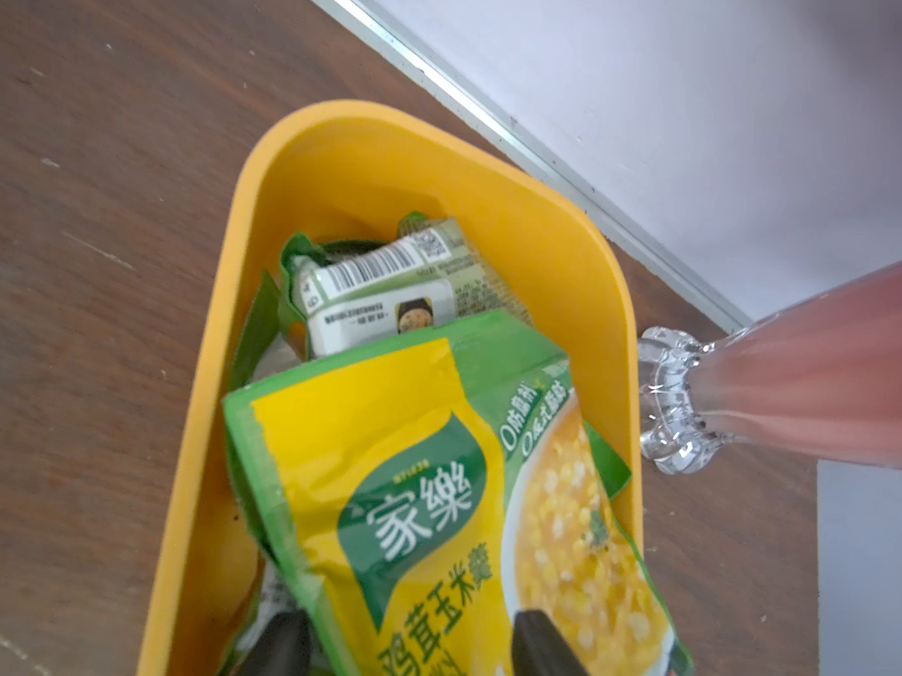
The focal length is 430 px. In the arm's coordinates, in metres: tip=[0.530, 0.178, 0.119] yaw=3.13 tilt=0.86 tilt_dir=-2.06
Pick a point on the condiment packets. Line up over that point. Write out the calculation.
Condiment packets: at (382, 291)
Where the gripper would land: (284, 567)
Gap right in the image ≈ 0.003 m
Gap up in the image ≈ 0.080 m
Image right, in the arm's axes = (cos(yaw), sin(yaw)) = (cos(3.13), sin(3.13)) = (-1.000, 0.012)
Image up, in the arm's axes = (-sin(yaw), cos(yaw)) = (-0.012, -1.000)
Move = gap right · image right + gap up · image up = 0.003 · (-1.000, 0.012) + 0.080 · (-0.012, -1.000) = (-0.004, -0.080) m
Target = tip + move = (0.530, 0.178) + (-0.004, -0.080) = (0.526, 0.098) m
Length of the move = √((-0.004)² + (-0.080)²) = 0.080 m
Lined up before moving (within 0.02 m)? 0.080 ≥ 0.02, so no
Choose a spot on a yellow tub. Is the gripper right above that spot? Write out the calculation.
Yellow tub: at (361, 171)
Where the gripper would land: (284, 567)
Gap right in the image ≈ 0.002 m
Gap up in the image ≈ 0.134 m
Image right, in the arm's axes = (cos(yaw), sin(yaw)) = (cos(3.13), sin(3.13)) = (-1.000, 0.012)
Image up, in the arm's axes = (-sin(yaw), cos(yaw)) = (-0.012, -1.000)
Move = gap right · image right + gap up · image up = 0.002 · (-1.000, 0.012) + 0.134 · (-0.012, -1.000) = (-0.004, -0.134) m
Target = tip + move = (0.530, 0.178) + (-0.004, -0.134) = (0.526, 0.044) m
Length of the move = √((-0.004)² + (-0.134)²) = 0.134 m
Lined up (within 0.02 m)? 0.134 ≥ 0.02, so no
